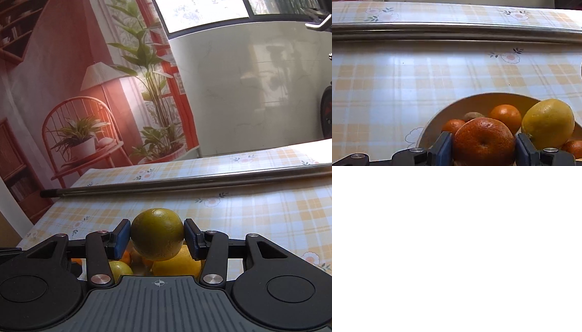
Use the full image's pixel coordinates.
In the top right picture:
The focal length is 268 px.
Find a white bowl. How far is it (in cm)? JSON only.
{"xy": [447, 115], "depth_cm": 27.1}
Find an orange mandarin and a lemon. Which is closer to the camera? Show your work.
Orange mandarin: at (483, 149), depth ≈ 12.5 cm
Lemon: at (547, 123), depth ≈ 25.3 cm
Compare the depths: 12.5 < 25.3
Closer: orange mandarin
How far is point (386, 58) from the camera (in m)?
0.357
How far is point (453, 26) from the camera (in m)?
0.410
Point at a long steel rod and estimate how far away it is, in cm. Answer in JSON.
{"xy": [415, 32], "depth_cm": 39.6}
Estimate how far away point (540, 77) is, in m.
0.394
